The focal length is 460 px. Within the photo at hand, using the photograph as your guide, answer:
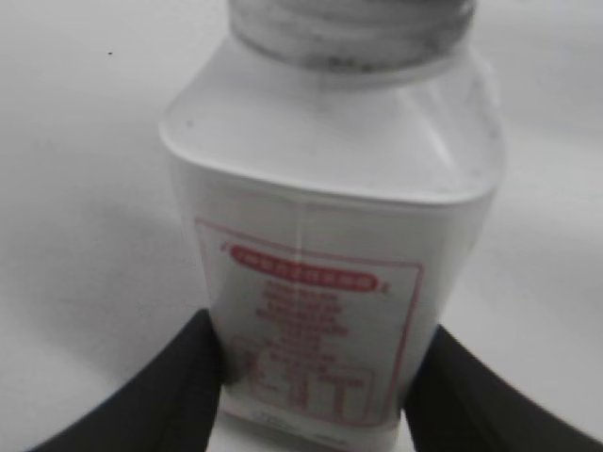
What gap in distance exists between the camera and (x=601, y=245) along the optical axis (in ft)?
0.61

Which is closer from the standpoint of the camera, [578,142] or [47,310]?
[47,310]

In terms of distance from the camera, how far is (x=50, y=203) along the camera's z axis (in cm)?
18.8

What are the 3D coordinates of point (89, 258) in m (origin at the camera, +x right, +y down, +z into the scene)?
(-0.077, 0.017, 0.169)

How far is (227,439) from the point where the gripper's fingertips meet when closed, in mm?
34

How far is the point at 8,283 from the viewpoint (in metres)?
0.16

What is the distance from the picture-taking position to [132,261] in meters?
0.17

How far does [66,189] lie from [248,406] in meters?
0.13

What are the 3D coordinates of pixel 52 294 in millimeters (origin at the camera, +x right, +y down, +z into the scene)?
(-83, 28, 156)

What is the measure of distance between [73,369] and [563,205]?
198 millimetres

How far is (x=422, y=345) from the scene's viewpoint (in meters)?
0.10

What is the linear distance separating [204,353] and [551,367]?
110 mm

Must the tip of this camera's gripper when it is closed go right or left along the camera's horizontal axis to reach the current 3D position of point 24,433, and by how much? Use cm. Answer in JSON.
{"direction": "left", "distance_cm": 7.5}

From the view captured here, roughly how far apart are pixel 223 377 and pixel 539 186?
0.17 m

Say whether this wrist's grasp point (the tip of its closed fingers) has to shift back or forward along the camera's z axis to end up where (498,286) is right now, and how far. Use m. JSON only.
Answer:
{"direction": "forward", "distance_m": 0.048}

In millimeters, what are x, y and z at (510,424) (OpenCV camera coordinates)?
(32, 33, 72)

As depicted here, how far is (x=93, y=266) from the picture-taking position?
0.17 m

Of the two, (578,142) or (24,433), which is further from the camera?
(578,142)

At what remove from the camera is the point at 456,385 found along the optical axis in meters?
0.09

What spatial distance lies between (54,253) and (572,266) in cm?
19.2

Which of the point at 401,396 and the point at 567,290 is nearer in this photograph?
the point at 401,396

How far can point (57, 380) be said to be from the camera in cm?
13.3

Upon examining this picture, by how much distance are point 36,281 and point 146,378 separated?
9.5cm

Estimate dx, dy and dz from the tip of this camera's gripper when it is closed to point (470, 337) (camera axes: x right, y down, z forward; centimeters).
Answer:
(5.2, 0.6, 3.2)

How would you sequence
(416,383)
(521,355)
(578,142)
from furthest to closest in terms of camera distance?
(578,142) → (521,355) → (416,383)

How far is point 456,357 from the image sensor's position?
0.09 meters

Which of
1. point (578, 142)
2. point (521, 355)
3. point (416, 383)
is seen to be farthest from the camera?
point (578, 142)
